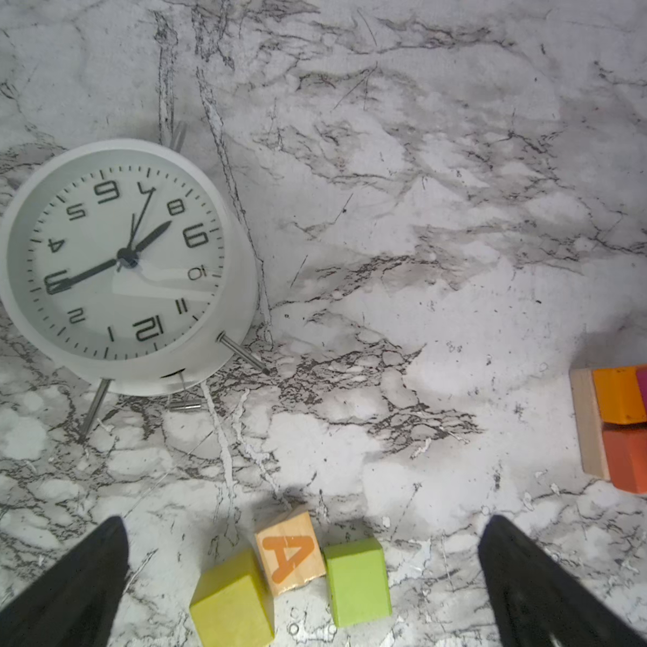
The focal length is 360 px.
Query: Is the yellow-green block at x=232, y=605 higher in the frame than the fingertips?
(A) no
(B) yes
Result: A
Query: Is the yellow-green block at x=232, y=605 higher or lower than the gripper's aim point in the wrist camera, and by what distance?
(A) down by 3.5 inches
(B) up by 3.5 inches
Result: A
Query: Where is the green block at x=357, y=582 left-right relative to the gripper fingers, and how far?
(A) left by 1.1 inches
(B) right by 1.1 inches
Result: B
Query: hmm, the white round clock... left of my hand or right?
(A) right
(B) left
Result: B
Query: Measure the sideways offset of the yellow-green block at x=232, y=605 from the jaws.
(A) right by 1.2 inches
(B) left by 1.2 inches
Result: B
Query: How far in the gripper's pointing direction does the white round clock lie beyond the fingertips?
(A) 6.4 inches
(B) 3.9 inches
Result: B
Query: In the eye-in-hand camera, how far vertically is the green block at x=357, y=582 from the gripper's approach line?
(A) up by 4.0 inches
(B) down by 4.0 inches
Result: B
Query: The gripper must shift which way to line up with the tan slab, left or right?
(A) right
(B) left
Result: A
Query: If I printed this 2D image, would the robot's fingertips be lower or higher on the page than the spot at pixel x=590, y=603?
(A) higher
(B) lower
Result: A
